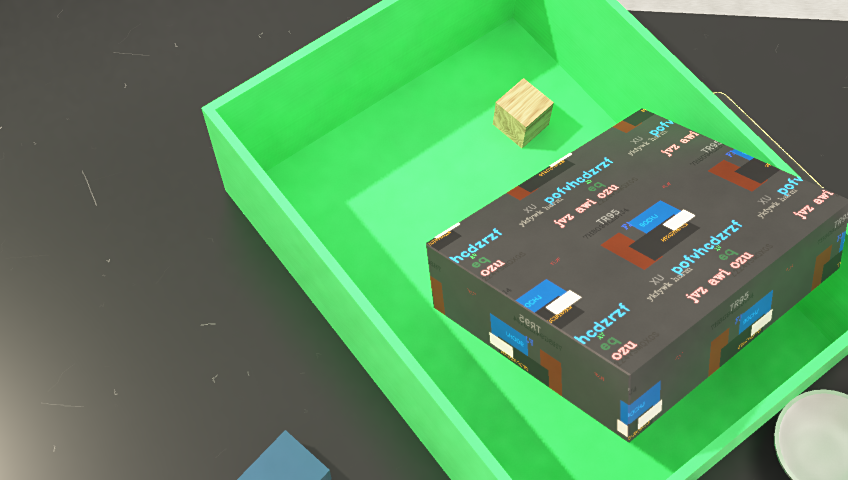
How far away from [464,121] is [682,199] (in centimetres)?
23.9

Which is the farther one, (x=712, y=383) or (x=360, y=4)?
(x=360, y=4)

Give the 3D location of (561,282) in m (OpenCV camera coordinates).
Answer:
(0.085, 0.026, 0.687)

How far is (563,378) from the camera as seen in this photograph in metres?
0.677

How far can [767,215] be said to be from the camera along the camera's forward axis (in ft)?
2.356

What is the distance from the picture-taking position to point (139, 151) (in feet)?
2.970

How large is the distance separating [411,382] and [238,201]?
0.783 feet

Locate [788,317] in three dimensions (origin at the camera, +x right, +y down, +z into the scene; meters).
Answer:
(0.278, 0.059, 0.848)

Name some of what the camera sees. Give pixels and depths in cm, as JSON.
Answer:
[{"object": "block", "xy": [522, 113], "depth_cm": 88.6}]

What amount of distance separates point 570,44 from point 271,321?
0.332 metres

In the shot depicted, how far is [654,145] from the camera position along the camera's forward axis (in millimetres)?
792

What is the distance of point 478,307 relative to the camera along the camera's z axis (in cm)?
71.6

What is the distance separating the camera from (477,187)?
2.931ft

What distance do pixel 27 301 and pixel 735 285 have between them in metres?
0.520

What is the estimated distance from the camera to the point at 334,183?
89.2 centimetres

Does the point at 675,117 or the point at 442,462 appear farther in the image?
the point at 675,117

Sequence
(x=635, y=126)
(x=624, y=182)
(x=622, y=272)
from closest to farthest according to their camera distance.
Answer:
1. (x=622, y=272)
2. (x=624, y=182)
3. (x=635, y=126)

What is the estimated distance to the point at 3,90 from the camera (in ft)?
3.047
